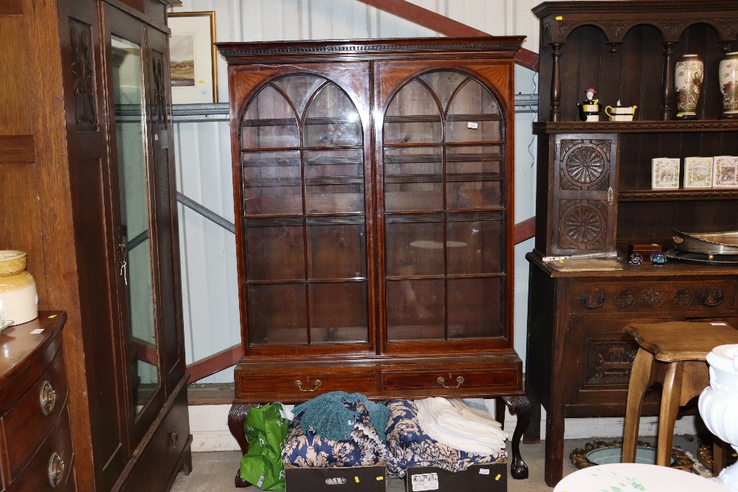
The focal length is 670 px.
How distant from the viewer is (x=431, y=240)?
3.33 meters

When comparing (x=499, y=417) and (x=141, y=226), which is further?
(x=499, y=417)

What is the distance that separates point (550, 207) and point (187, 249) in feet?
6.38

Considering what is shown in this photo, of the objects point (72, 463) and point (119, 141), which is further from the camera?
point (119, 141)

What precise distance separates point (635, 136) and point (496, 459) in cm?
184

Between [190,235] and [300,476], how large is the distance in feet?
4.83

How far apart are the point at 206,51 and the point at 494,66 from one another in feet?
4.91

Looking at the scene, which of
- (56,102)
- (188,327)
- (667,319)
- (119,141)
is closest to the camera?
(56,102)

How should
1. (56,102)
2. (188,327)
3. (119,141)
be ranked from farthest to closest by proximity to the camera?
(188,327), (119,141), (56,102)

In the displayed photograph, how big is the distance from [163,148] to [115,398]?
121 centimetres

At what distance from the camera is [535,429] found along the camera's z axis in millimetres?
3658

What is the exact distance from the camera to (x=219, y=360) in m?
3.77

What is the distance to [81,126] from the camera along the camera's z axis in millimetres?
2096

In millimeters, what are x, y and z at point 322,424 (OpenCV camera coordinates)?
(-204, 778, 2910)

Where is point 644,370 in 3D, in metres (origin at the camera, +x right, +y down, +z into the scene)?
(1.03, 0.46, 2.49)

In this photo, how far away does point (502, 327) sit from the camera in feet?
11.0

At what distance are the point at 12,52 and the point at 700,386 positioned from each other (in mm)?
2433

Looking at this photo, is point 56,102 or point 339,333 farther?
point 339,333

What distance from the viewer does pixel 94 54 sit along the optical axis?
2.21 m

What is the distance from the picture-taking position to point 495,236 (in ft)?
10.9

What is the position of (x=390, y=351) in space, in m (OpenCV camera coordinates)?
(0.10, 0.51, 3.26)

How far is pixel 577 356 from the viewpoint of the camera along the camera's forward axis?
3166 millimetres

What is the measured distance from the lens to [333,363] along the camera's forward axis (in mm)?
3221
